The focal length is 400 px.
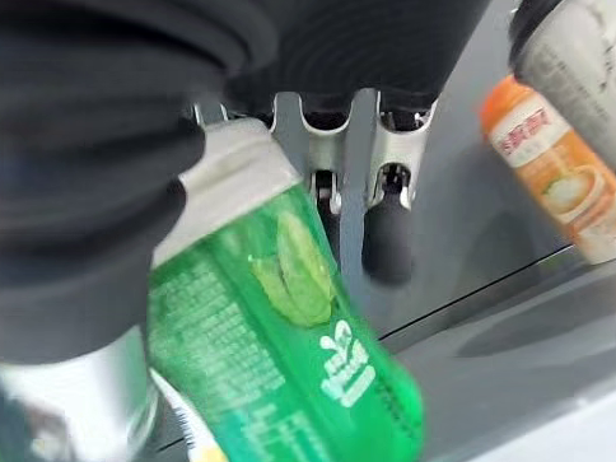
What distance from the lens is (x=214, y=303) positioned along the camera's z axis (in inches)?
3.52

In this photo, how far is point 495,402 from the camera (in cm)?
12.7

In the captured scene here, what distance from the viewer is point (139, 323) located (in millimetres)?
74

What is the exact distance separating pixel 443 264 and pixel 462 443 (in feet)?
0.795

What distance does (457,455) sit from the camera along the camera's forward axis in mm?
105

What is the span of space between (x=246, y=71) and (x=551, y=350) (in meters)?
0.149

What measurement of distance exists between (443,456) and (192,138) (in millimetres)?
100

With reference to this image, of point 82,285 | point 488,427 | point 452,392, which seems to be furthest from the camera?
point 452,392

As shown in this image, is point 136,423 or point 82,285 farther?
point 136,423

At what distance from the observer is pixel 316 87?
8.4 cm

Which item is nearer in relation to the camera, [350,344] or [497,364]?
[350,344]

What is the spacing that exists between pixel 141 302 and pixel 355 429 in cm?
5.8

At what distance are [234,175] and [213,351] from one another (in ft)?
0.134

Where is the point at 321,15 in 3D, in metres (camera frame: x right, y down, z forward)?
(0.002, -0.033, 0.062)

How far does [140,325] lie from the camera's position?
7.5 cm

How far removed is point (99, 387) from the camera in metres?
0.077

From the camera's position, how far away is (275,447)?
0.095 m

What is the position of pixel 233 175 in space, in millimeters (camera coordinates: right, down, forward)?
(-17, -13, 90)

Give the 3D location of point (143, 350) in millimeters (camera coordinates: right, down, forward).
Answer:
(-33, 24, 81)

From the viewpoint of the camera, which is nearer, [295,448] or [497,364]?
[295,448]

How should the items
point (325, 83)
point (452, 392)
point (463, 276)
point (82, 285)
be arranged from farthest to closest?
point (463, 276) > point (452, 392) > point (325, 83) > point (82, 285)

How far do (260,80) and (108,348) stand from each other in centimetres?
5.8

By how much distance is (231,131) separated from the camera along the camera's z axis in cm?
9.6
